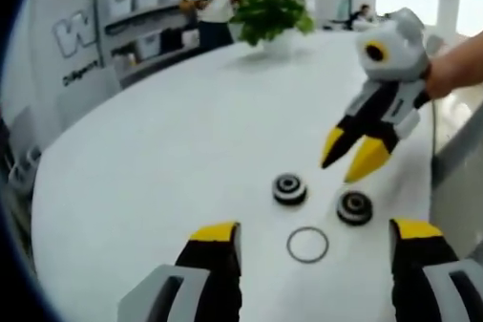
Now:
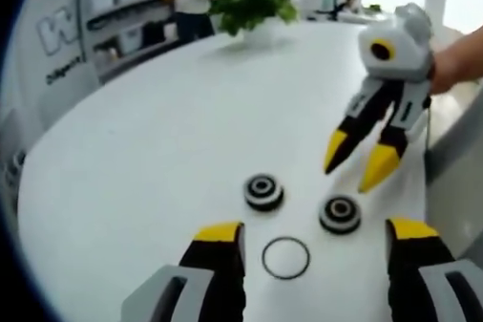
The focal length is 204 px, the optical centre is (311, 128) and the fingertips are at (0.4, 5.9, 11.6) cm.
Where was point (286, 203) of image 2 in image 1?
[309, 198]
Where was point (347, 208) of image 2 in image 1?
[360, 202]
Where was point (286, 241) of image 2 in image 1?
[308, 230]
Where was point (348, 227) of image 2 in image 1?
[362, 219]
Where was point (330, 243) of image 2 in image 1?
[346, 232]
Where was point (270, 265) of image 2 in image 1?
[295, 250]
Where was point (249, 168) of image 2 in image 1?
[270, 170]
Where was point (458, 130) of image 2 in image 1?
[464, 135]
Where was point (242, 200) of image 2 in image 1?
[271, 195]
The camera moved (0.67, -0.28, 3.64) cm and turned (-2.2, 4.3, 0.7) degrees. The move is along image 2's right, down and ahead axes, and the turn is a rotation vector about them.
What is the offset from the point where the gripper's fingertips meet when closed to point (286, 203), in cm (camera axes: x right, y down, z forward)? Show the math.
Match in image 1: (309, 198)
Lens distortion: small
With the camera's turn undone = (309, 198) rotated by (2.2, -4.3, -0.7) degrees = (295, 190)
Disparity in y = 190 - 203 = -13 px
Pixels from centre = 190 - 128 = 62 px
Depth = (focal length * move down - pixels from centre * move ahead) / disparity = (204 * (-0.28) - 62 * 3.64) / (-13) = (-57.12 - 225.68) / (-13) = -282.8 / (-13) = 21.8 cm
Right of the camera: about -2.8 cm
Down from the camera: about 8.4 cm
From the fingertips = (right, down, depth) - fingertips = (-2.8, 8.4, 21.8) - (0.4, 5.9, 11.6) = (-3.2, 2.5, 10.2) cm
If I closed now, would that point be between the fingertips? no
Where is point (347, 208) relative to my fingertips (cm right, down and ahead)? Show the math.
Match in image 1: (360, 202)
Lens distortion: small
With the camera's turn undone = (360, 202) rotated by (2.2, -4.3, -0.7) degrees = (344, 192)
Disparity in y = 192 - 208 = -16 px
Pixels from centre = 192 - 128 = 64 px
Depth = (focal length * move down - pixels from centre * move ahead) / disparity = (204 * (-0.28) - 64 * 3.64) / (-16) = (-57.12 - 232.96) / (-16) = -290.08 / (-16) = 18.1 cm
Right of the camera: about 3.4 cm
Down from the camera: about 7.5 cm
From the fingertips = (right, down, depth) - fingertips = (3.4, 7.5, 18.1) - (0.4, 5.9, 11.6) = (3.0, 1.6, 6.5) cm
If I closed now, would that point be between the fingertips? no
